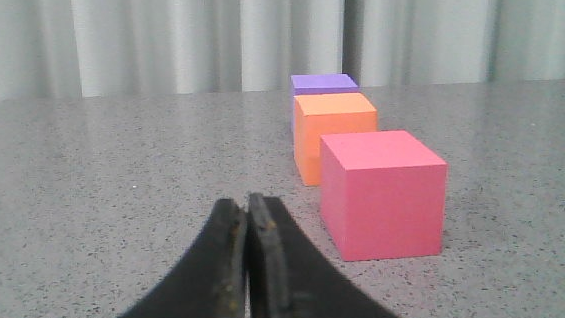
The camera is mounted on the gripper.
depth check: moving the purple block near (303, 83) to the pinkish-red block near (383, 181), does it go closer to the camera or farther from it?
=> closer
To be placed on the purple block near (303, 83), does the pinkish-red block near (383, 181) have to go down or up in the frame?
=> up
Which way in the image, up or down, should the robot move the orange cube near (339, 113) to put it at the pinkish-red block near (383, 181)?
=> down
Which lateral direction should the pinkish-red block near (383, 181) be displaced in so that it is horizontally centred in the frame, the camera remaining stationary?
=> left
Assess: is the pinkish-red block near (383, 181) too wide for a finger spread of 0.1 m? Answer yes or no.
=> no
